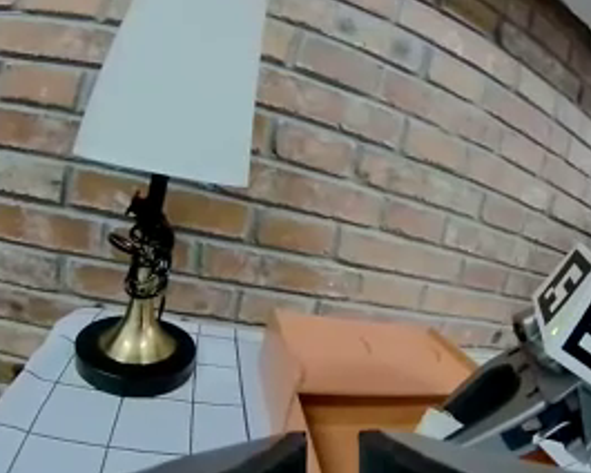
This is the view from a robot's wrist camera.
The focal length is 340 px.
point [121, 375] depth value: 11 inches
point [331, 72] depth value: 17 inches
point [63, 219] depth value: 16 inches
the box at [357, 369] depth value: 12 inches
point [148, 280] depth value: 13 inches
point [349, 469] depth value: 10 inches
